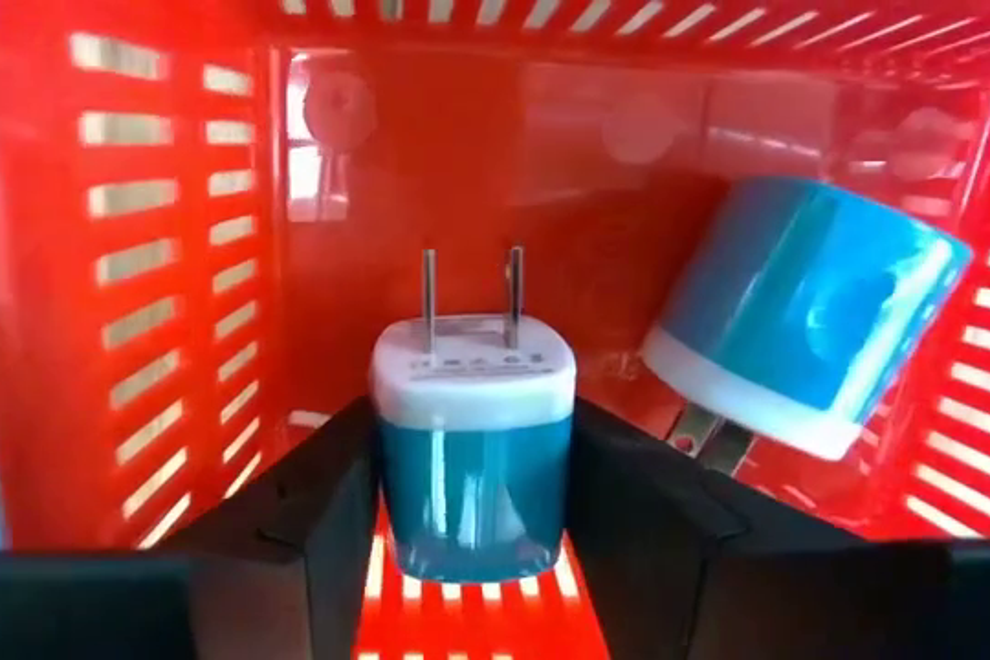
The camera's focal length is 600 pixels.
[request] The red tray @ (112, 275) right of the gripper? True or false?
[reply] False.
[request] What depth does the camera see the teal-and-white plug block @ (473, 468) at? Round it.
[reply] 0.09 metres.
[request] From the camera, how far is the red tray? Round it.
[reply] 0.07 metres.
